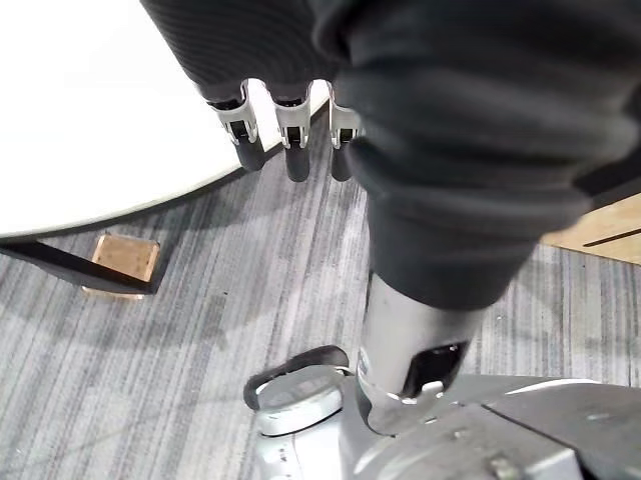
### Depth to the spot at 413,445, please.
Around 0.134 m

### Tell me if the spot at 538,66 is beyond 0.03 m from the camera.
Yes

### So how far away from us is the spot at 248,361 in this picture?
Around 0.557 m

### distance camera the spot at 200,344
Around 0.555 m

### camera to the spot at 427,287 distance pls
Around 0.074 m

